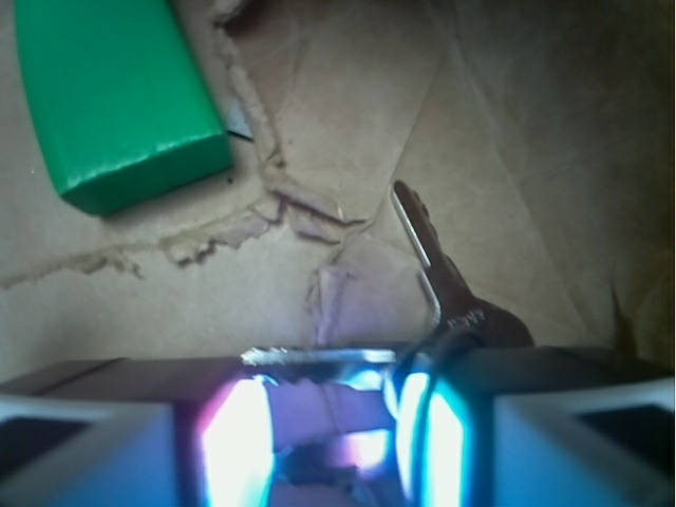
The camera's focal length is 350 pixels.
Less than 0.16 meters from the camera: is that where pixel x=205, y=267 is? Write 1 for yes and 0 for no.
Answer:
1
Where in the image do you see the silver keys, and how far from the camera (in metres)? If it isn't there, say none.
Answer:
x=437, y=280, 0.074 meters
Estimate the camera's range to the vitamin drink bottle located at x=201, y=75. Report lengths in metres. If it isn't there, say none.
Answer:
none
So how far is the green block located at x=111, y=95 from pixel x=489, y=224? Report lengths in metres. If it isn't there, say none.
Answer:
0.079 meters
